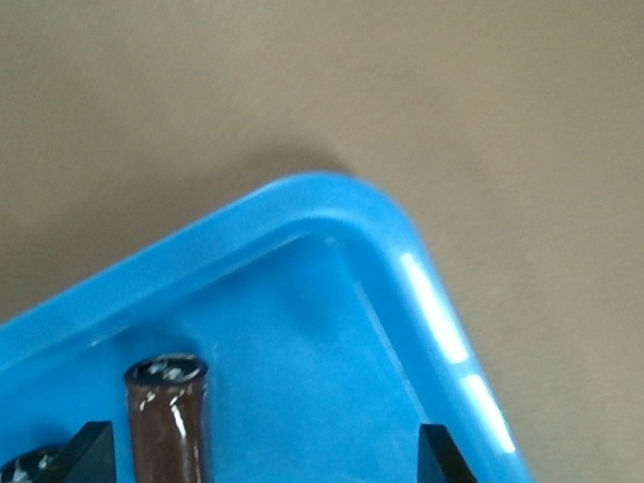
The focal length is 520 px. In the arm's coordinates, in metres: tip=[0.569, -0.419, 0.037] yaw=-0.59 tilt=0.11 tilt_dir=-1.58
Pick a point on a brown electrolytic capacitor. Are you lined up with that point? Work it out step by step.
Brown electrolytic capacitor: at (171, 443)
Spot straight below the gripper: (266, 397)
Offset right in the picture ≈ -0.031 m
Offset up in the picture ≈ 0.002 m
Picture right, in the arm's axes = (cos(yaw), sin(yaw)) = (cos(-0.59), sin(-0.59)) = (0.831, -0.556)
Picture up, in the arm's axes = (-sin(yaw), cos(yaw)) = (0.556, 0.831)
Move = offset right × picture right + offset up × picture up = -0.031 × (0.831, -0.556) + 0.002 × (0.556, 0.831) = (-0.025, 0.019) m
Target = tip + move = (0.569, -0.419) + (-0.025, 0.019) = (0.544, -0.400) m
Length of the move = √((-0.025)² + 0.019²) = 0.031 m
Lined up (within 0.02 m)? 0.031 ≥ 0.02, so no
